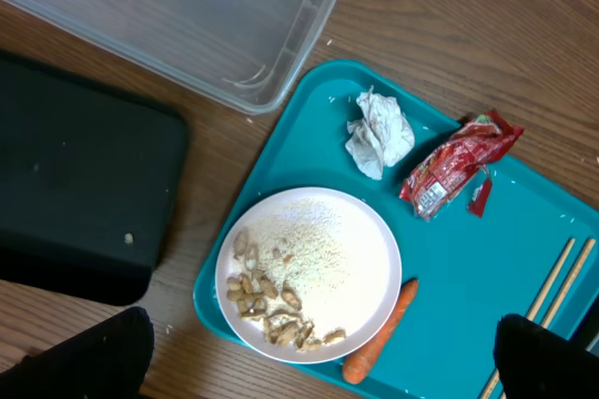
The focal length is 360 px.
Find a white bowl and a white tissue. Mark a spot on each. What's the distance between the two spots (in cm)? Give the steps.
White bowl: at (372, 238), depth ≈ 37.0 cm
White tissue: at (382, 142), depth ≈ 32.7 cm
Offset across the image ≈ 9.2 cm
Depth offset = 37.0 - 32.7 = 4.3 cm
Straight-line distance = √(offset across the image² + depth offset²) = √(9.2² + 4.3²) = 10.2 cm
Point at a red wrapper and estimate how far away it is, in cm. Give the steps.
Pixel: (480, 143)
Edges: (424, 218), (510, 125)
Size in pixels = √((510 - 424)² + (218 - 125)²) = 127 px
Real size ≈ 12.0 cm
Distance from the camera = focal length · real size / size in pixels = 360 · 12.0 / 127 = 34.0 cm
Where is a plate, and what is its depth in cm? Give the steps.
Pixel: (310, 205)
Edges: (215, 275), (400, 275)
Size in pixels = 400 - 215 = 185 px
Real size ≈ 18.6 cm
Distance from the camera = focal length · real size / size in pixels = 360 · 18.6 / 185 = 36.2 cm
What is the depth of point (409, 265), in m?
0.39
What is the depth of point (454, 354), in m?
0.42
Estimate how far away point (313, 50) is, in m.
0.34
